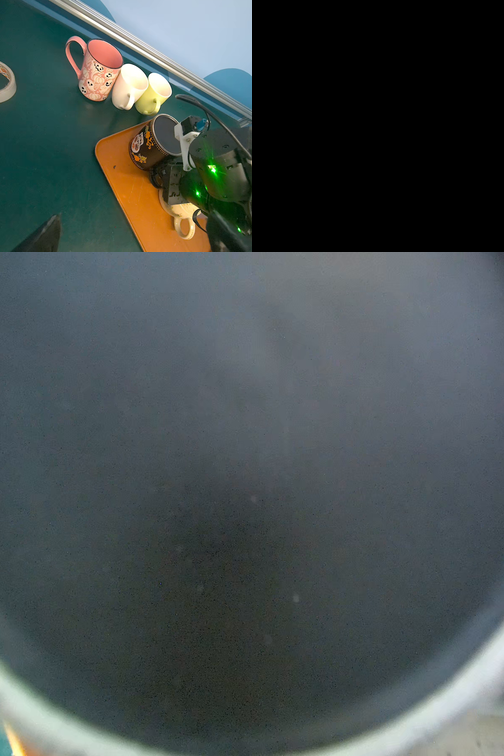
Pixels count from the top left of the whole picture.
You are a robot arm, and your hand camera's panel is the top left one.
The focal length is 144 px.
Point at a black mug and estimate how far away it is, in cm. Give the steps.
Location: (153, 147)
Edge pixels: (147, 123), (163, 158)
Size in the image = √((163 − 147)² + (158 − 123)²) = 38 px
True size ≈ 8.2 cm
Distance = focal length × true size / size in the image = 144 × 8.2 / 38 = 31.1 cm
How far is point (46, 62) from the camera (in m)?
0.382
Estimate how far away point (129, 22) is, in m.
0.474
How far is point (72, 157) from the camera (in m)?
0.315
